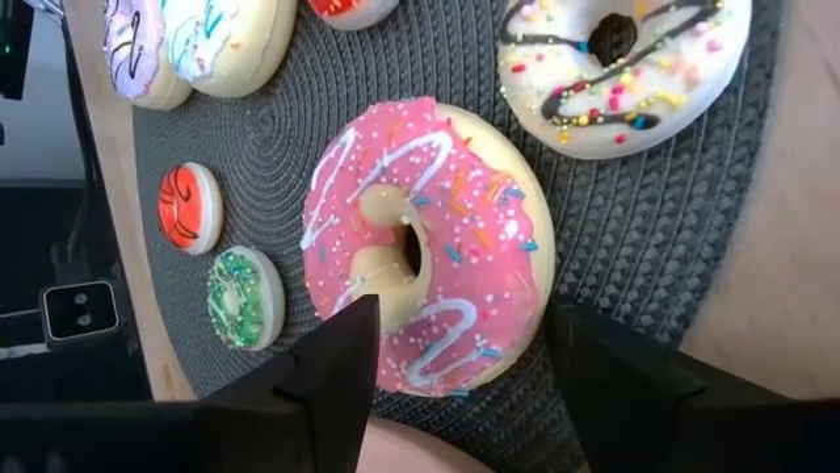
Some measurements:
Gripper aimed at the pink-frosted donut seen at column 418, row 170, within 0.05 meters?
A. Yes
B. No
A
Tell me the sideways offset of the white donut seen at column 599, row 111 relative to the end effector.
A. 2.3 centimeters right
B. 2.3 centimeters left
A
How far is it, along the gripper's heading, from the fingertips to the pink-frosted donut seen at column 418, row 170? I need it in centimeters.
0.6 centimeters
